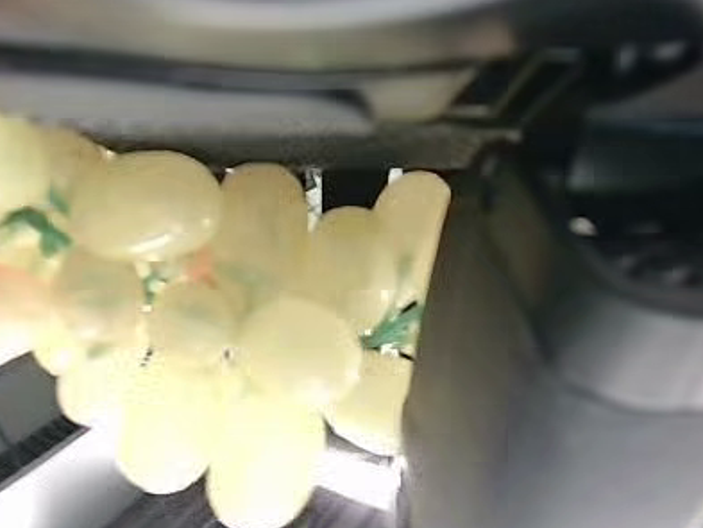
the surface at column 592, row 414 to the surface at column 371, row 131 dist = 1.6 in
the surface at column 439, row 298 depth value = 2.7 in
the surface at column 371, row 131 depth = 2.8 in
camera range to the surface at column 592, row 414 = 2.2 in
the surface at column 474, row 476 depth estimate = 2.6 in
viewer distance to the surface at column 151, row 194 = 3.5 in
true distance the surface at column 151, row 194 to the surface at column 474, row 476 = 2.6 in
